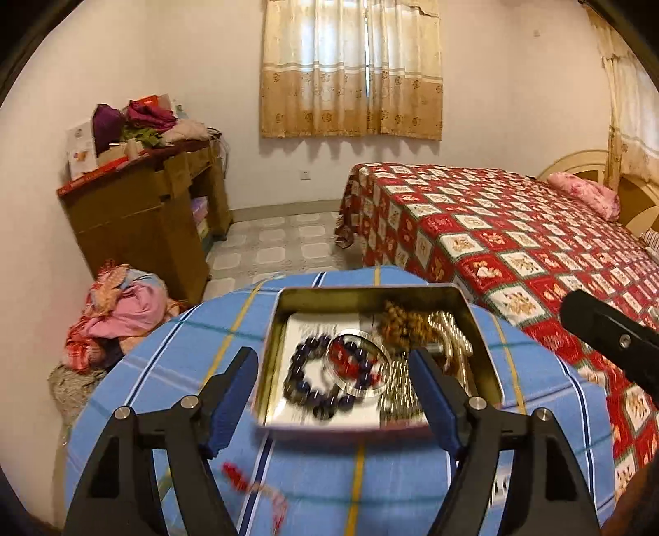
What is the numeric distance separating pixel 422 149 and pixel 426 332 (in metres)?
2.205

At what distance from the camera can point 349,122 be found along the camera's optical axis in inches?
65.43

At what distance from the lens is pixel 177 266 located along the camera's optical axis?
972mm

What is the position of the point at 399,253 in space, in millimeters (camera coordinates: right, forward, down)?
(203, 746, -92)

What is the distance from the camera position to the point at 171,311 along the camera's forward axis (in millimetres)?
947

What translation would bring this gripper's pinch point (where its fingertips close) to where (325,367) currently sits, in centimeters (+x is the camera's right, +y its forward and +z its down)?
(-0.6, 10.7, 4.6)

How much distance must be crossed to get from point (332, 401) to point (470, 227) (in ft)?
1.696

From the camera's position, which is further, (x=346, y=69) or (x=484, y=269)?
(x=346, y=69)

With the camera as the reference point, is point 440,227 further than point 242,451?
Yes

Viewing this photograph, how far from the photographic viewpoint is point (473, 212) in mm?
608

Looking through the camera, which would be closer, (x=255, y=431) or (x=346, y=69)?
(x=255, y=431)

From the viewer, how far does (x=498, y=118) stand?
5.530ft

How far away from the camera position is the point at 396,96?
5.067 feet

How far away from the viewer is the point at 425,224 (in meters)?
0.569

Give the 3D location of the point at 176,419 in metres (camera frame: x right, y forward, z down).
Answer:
(-0.048, 0.059, 0.042)

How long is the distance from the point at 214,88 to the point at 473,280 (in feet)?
6.857

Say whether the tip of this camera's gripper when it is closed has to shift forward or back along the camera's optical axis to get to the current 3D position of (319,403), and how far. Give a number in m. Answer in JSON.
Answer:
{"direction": "forward", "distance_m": 0.073}

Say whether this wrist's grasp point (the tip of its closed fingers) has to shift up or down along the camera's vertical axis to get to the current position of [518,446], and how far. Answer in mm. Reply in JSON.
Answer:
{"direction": "down", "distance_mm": 19}

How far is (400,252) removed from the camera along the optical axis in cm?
73.8

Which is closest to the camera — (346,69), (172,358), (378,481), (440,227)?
(378,481)

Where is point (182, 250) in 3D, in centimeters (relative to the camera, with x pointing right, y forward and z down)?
(-69.2, 101.7, -15.8)

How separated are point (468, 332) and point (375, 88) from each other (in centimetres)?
202.3

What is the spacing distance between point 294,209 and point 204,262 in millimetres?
1039

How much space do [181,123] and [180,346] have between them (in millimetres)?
1443

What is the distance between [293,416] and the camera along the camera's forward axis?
201mm

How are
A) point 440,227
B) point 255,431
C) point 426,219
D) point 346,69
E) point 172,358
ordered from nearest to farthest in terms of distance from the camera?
point 255,431
point 172,358
point 440,227
point 426,219
point 346,69

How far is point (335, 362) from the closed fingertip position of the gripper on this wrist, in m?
0.110
